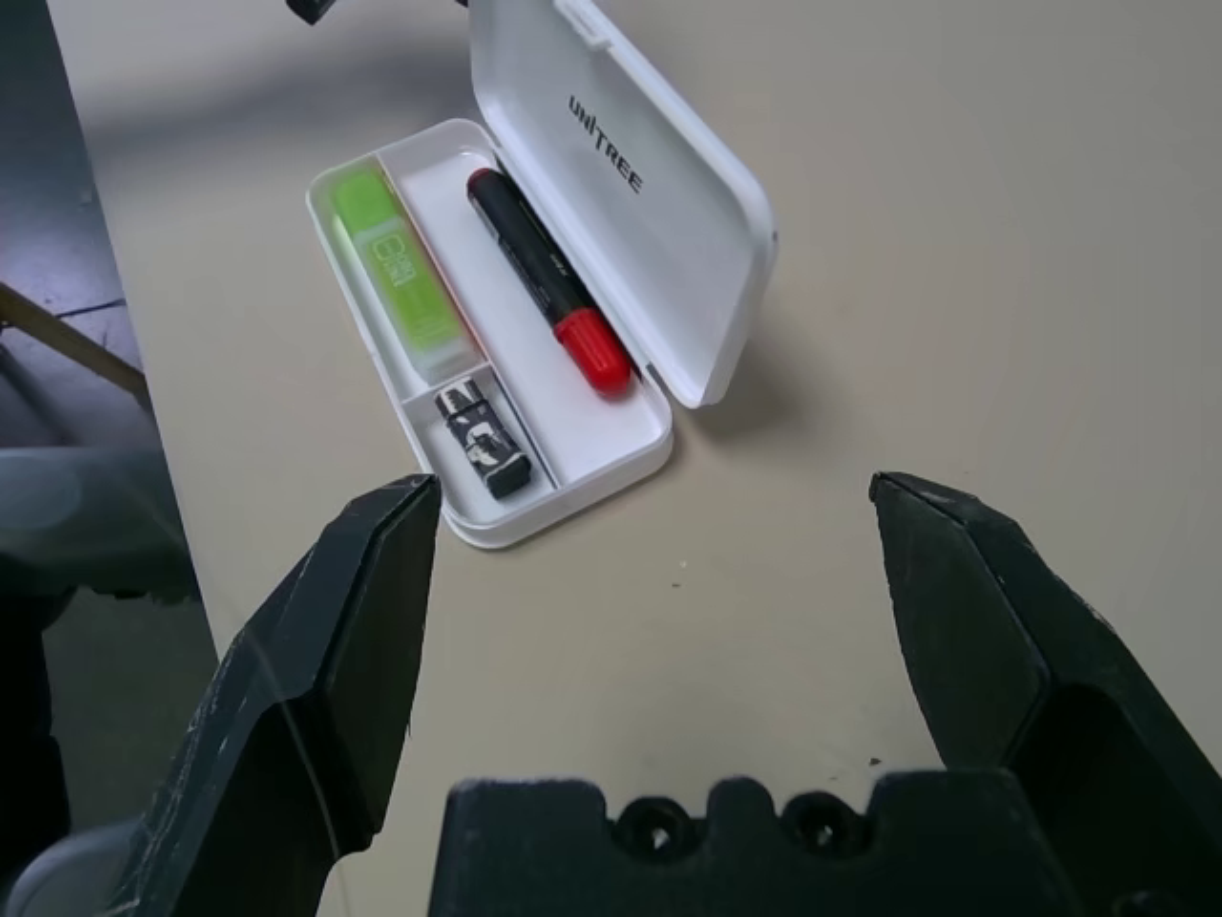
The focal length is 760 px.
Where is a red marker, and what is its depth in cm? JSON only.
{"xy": [562, 297], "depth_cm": 29.1}
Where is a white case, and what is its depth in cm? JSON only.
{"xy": [659, 218], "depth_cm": 26.5}
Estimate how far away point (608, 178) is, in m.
0.287
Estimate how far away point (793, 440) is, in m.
0.269
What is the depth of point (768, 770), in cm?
21.6
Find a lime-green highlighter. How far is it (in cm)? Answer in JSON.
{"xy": [417, 304], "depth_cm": 29.8}
